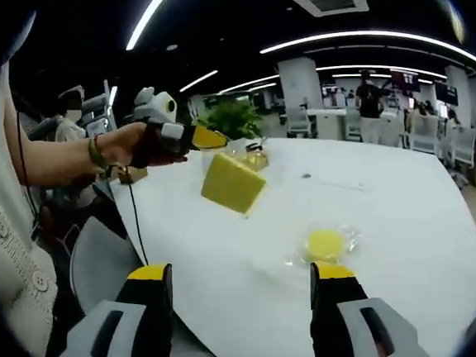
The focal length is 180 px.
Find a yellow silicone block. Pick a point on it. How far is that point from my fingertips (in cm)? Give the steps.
Where the fingertips would meet: pixel (255, 260), depth ≈ 12.8 cm
Yellow silicone block: pixel (231, 185), depth ≈ 25.5 cm
Ahead = object depth − fingertip depth = 25.5 − 12.8 = 12.7 cm
Right of the fingertips ≈ -2.5 cm
Down from the fingertips ≈ -6.1 cm
Straight-line distance = √(ahead² + right² + down²) = √(12.7² + (-2.5)² + (-6.1)²) = 14.3 cm
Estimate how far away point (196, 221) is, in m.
0.525
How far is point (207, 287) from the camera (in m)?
0.301
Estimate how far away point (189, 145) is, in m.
0.256
